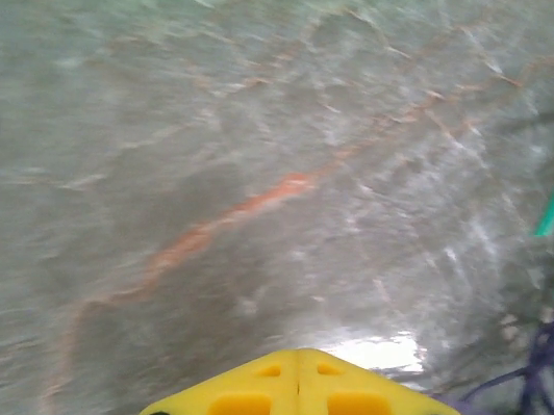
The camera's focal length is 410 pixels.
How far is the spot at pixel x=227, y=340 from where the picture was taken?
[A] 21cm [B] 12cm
B
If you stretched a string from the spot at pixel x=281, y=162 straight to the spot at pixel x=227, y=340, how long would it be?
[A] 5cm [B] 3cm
A
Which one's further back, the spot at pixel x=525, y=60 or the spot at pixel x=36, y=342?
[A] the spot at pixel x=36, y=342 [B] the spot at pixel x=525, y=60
B
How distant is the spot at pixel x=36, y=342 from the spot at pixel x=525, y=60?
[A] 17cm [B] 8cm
A
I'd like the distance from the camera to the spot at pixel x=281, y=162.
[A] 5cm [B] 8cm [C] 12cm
C
